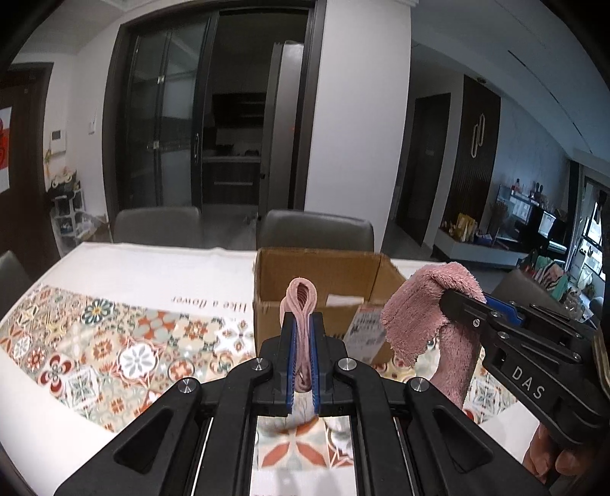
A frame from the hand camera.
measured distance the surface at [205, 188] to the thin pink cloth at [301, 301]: 11.6 ft.
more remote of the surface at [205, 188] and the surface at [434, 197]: The surface at [205, 188].
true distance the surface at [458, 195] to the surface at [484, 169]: 1.7 ft.
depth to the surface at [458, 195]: 7.3 ft.
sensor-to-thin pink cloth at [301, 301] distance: 0.4 ft.
